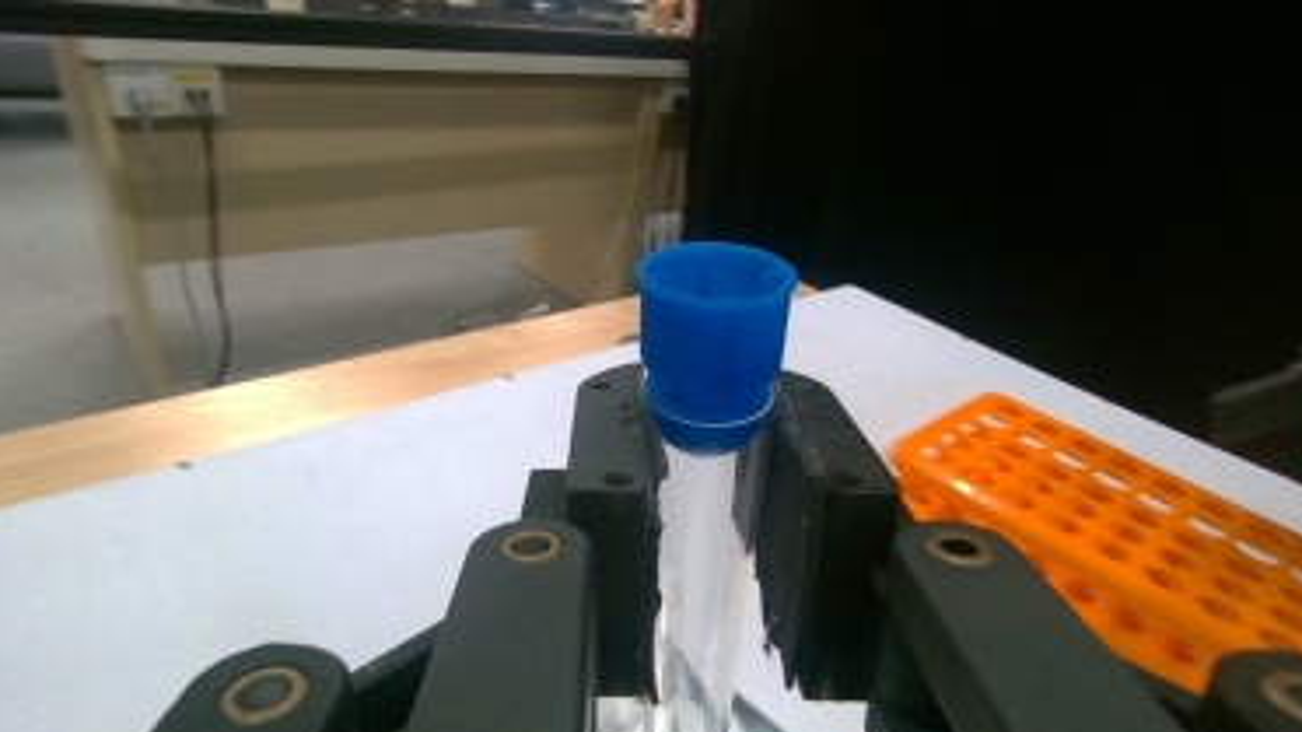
> How long is the blue cap physically?
1: 1.3 cm
2: 2.6 cm
3: 0.6 cm
4: 5.4 cm
2: 2.6 cm
> Any idea how far the blue cap at x=694, y=362 is from the orange rack at x=1195, y=583?
1: 35.8 cm
2: 76.2 cm
1: 35.8 cm
> quick check: the blue-capped tube or the orange rack closer to cam?
1: the blue-capped tube
2: the orange rack
1: the blue-capped tube
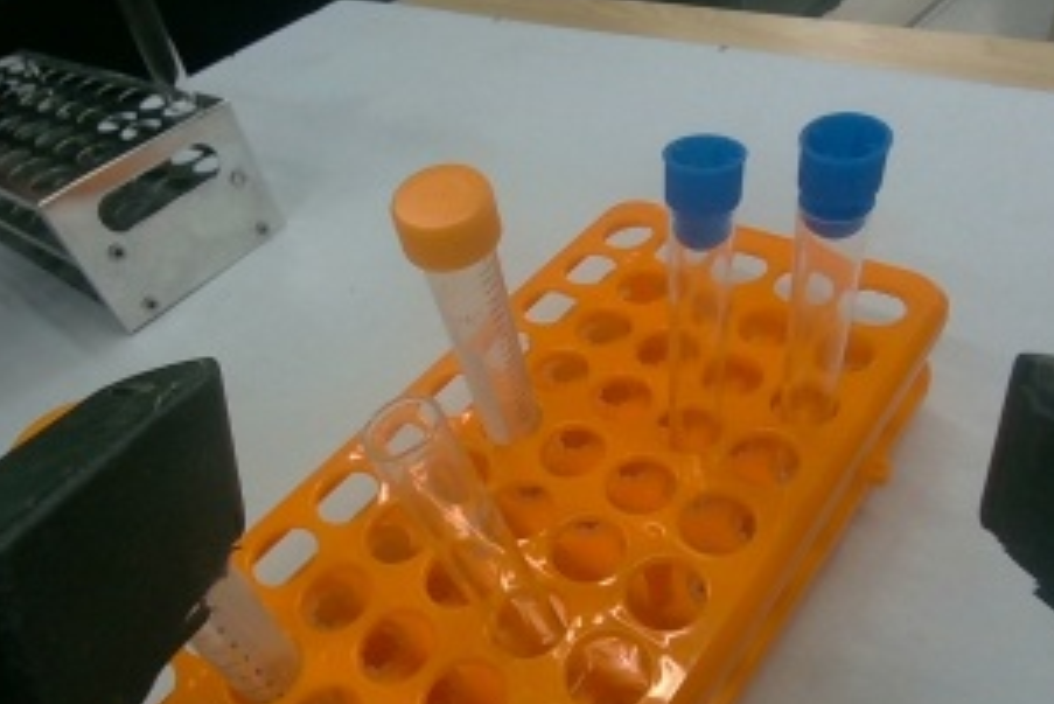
> Any idea how far the blue cap at x=702, y=155 is from the perforated silver metal rack at x=99, y=173?
1: 30.0 cm
2: 50.0 cm
1: 30.0 cm
> quick check: the blue cap at x=702, y=155 or the perforated silver metal rack at x=99, y=173 closer to cam?
1: the blue cap
2: the perforated silver metal rack
1: the blue cap
